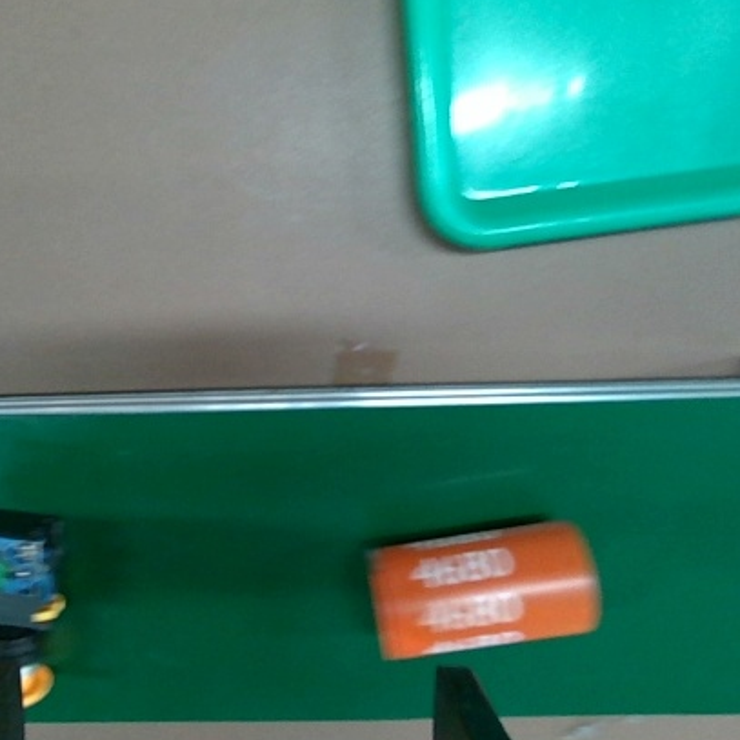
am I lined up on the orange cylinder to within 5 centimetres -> no
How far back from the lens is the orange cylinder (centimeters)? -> 27.1 centimetres
